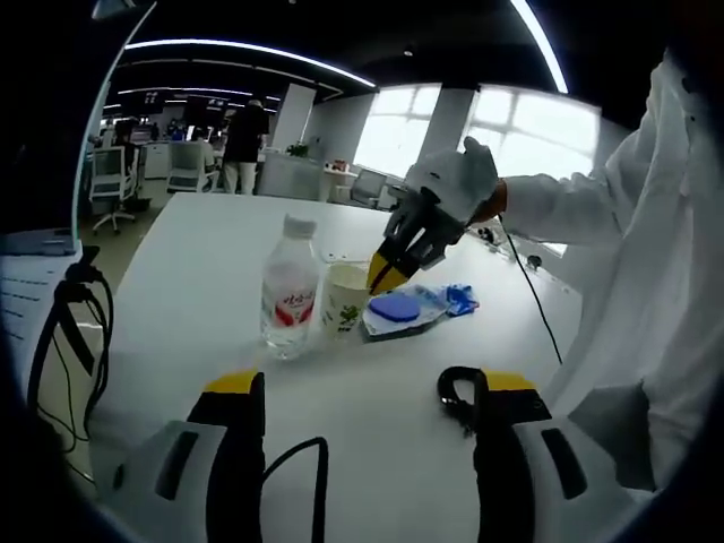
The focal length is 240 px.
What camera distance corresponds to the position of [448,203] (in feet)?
0.684

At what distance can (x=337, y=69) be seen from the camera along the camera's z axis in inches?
123.78

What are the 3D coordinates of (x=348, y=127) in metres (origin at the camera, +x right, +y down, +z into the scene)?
(-0.455, -3.114, 4.540)

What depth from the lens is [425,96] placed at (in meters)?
3.047

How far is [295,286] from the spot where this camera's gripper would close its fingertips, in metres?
0.126

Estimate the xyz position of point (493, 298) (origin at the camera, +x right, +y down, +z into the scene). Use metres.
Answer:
(0.389, 0.089, 0.674)

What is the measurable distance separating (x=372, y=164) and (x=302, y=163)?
9.215 feet

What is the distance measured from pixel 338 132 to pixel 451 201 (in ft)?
18.365

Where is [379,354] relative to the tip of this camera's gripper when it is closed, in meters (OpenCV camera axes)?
(0.017, 0.073, 0.209)

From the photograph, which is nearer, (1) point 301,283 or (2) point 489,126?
(1) point 301,283

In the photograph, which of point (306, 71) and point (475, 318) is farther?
point (306, 71)

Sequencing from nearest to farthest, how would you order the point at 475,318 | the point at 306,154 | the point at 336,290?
the point at 336,290 < the point at 475,318 < the point at 306,154

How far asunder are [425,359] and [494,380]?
27.5cm

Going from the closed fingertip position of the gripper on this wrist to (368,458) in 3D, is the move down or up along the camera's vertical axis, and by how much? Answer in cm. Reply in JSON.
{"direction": "down", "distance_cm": 13.8}

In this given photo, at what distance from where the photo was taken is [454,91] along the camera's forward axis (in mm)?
2586

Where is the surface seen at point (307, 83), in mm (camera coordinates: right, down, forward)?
(-1496, -4454, 4259)

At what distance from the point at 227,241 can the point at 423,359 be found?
1.609 feet

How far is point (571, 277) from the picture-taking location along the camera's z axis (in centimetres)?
173.0

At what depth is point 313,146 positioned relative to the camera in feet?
18.176

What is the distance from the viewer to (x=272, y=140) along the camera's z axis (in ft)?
15.569

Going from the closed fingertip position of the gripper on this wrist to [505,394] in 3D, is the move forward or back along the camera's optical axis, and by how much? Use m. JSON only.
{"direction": "back", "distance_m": 0.046}

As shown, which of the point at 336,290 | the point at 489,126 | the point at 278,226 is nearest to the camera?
the point at 336,290

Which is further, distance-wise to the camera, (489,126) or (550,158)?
(489,126)

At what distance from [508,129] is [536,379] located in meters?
2.962

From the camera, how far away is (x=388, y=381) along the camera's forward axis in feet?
0.952

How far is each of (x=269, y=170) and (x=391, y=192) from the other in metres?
2.077

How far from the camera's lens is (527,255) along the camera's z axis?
83.83 inches
